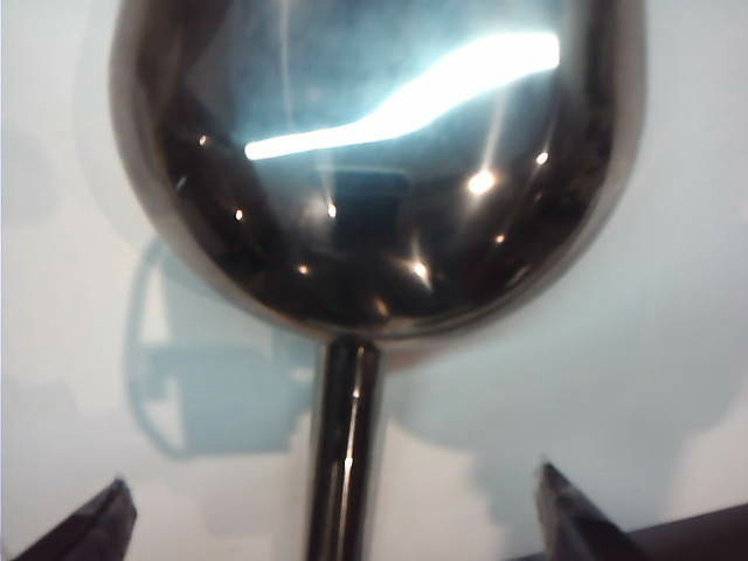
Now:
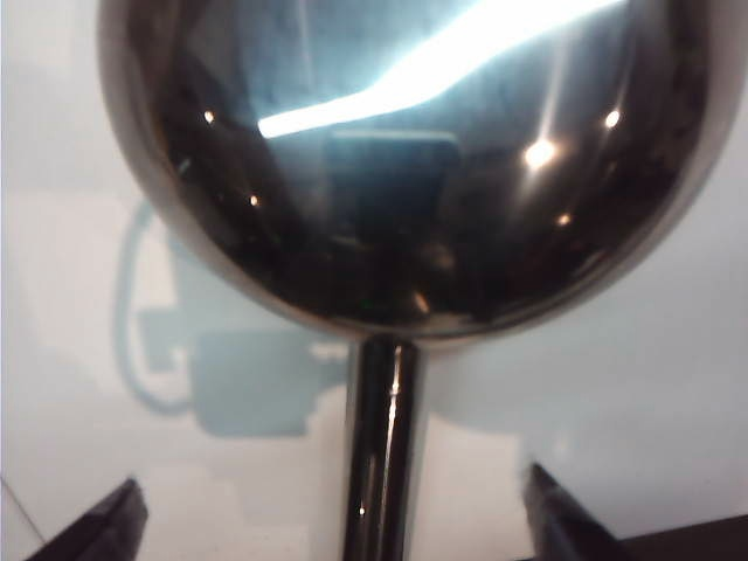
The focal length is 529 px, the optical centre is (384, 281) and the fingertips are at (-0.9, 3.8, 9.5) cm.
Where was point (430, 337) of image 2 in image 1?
[388, 337]
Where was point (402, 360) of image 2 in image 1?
[364, 361]
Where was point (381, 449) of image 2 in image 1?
[343, 453]
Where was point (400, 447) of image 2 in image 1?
[359, 449]
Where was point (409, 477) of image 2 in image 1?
[368, 480]
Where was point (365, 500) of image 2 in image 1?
[327, 504]
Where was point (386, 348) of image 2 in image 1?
[350, 350]
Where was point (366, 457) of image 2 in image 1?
[329, 462]
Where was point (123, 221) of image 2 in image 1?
[133, 261]
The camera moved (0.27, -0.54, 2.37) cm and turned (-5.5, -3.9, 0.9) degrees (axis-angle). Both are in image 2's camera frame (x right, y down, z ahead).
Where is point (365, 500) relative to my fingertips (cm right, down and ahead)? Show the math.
Same point in image 1: (327, 504)
Lens distortion: small
With the camera's turn undone = (327, 504) rotated by (5.5, 3.9, -0.9) degrees = (368, 446)
Shift in y = 446 - 500 = -54 px
Pixels from centre = 446 - 281 = 165 px
Depth = (focal length * move down - pixels from centre * move ahead) / shift = (529 * (-0.54) - 165 * 2.37) / (-54) = (-285.66 - 391.05) / (-54) = -676.71 / (-54) = 12.5 cm
Right of the camera = (x - centre x) * depth / focal length = (365 - 384) * 12.5 / 529 = -0.4 cm
Down from the camera = (y - centre y) * depth / focal length = (500 - 281) * 12.5 / 529 = 5.2 cm
From the fingertips = (right, down, depth) - fingertips = (-0.4, 5.2, 12.5) - (-0.9, 3.8, 9.5) = (0.5, 1.4, 3.0) cm
Between the fingers? no
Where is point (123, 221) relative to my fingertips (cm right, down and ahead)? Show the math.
Same point in image 1: (133, 261)
Lens distortion: small
With the camera's turn undone = (133, 261) rotated by (5.5, 3.9, -0.9) degrees = (173, 215)
Shift in x = 173 - 123 = 50 px
Pixels from centre = 173 - 384 = -211 px
Depth = (focal length * move right - pixels from centre * move ahead) / shift = (529 * 0.27 - (-211) * 2.37) / 50 = (142.83 - (-500.07)) / 50 = 642.9 / 50 = 12.9 cm
Right of the camera = (x - centre x) * depth / focal length = (123 - 384) * 12.9 / 529 = -6.4 cm
Down from the camera = (y - centre y) * depth / focal length = (221 - 281) * 12.9 / 529 = -1.5 cm
From the fingertips = (right, down, depth) - fingertips = (-6.4, -1.5, 12.9) - (-0.9, 3.8, 9.5) = (-5.5, -5.3, 3.4) cm
Between the fingers? no
